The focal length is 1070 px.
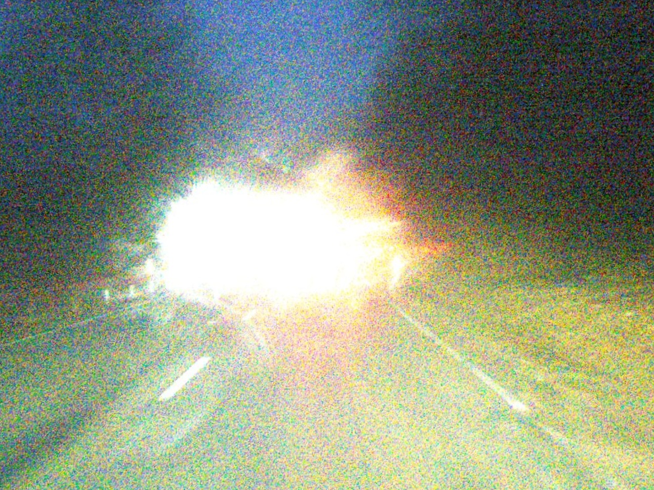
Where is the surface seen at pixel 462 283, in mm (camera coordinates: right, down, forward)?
(4100, 1119, 32203)

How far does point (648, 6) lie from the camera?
2002 centimetres

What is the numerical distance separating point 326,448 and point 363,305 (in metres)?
26.5

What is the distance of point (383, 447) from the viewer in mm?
8339

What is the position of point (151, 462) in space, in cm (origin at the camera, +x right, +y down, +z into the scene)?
(-127, 151, 779)

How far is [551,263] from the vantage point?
34.3 metres

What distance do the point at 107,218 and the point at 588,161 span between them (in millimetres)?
24472

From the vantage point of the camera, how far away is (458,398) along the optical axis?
11.1 meters

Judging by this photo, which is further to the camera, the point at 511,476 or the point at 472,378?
the point at 472,378

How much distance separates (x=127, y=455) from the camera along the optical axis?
7.97 m

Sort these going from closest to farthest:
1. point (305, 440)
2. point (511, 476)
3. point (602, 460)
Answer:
point (511, 476)
point (602, 460)
point (305, 440)

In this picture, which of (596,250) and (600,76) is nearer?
(600,76)

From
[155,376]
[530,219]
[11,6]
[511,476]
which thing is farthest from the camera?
[11,6]

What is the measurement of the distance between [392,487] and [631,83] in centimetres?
1862

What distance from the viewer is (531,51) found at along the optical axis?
1090 inches

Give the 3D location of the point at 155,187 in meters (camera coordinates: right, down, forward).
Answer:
(-9.66, -3.07, 60.56)

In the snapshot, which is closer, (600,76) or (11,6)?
(600,76)

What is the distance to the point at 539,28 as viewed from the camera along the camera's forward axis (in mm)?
27121

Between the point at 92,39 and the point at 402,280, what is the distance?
16.7 meters

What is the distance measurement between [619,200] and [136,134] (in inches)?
1591

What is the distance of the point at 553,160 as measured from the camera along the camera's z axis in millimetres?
33358

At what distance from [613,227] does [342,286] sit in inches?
470

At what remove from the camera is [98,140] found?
45.5m
